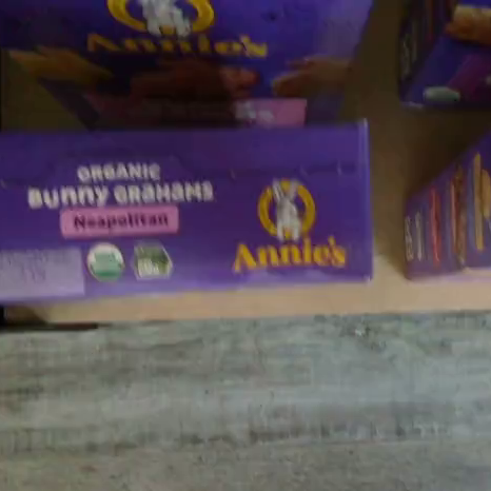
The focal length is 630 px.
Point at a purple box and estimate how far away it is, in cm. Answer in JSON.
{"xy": [56, 215], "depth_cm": 17.2}
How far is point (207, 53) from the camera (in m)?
0.241
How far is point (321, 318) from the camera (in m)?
0.444
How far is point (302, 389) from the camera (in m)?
0.440
